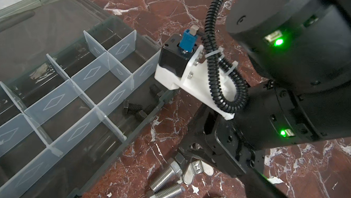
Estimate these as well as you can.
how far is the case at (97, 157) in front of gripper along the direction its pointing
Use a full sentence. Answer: Ignoring sideways offset, the case at (97, 157) is ahead of the fingertips along the approach axis by 0.135 metres.
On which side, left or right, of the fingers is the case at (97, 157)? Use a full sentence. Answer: Relative to my fingers, the case at (97, 157) is on my left.
